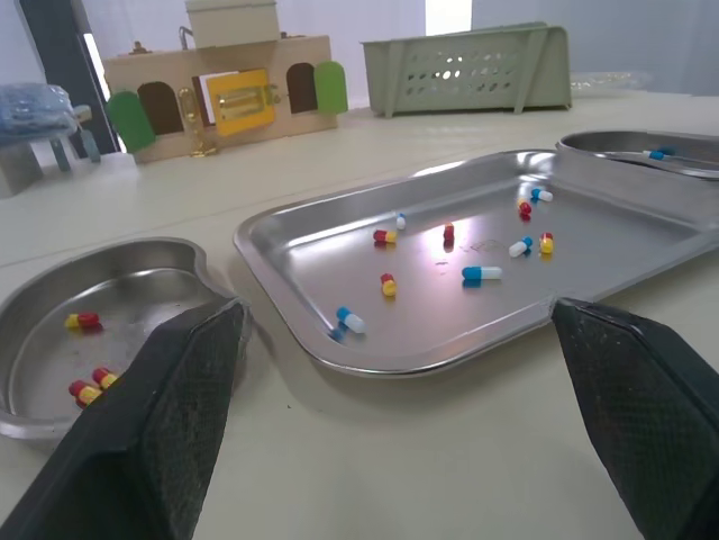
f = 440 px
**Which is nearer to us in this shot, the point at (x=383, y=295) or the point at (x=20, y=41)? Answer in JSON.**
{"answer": "point at (x=383, y=295)"}

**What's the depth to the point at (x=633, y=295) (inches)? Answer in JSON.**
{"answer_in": 9.0}

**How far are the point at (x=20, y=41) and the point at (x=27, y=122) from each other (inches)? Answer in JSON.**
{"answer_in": 13.9}

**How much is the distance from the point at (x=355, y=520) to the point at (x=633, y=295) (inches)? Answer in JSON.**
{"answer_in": 7.1}

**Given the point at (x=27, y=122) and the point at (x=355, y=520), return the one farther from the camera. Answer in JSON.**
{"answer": "point at (x=27, y=122)"}

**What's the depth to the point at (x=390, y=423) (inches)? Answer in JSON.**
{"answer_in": 6.6}

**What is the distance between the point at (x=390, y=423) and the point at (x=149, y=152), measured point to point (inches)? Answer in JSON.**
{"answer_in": 22.1}

